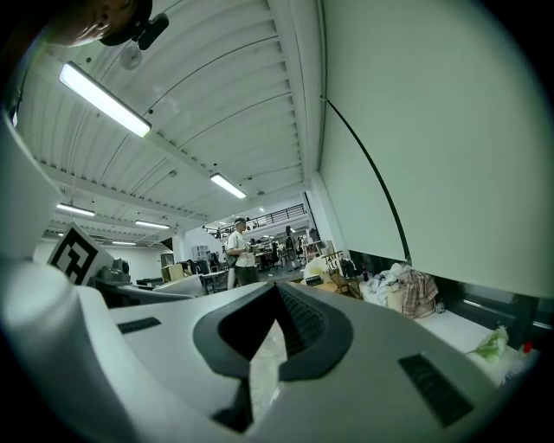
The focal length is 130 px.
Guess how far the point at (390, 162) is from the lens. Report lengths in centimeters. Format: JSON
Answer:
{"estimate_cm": 71.4}
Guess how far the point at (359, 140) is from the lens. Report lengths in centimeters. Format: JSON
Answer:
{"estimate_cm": 97.8}
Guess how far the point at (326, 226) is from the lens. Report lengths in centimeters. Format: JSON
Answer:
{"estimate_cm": 288.1}
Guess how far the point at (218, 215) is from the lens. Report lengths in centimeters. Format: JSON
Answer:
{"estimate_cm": 451.0}
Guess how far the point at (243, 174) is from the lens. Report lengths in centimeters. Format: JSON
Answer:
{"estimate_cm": 288.0}
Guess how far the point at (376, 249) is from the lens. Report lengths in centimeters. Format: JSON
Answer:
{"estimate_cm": 123.9}
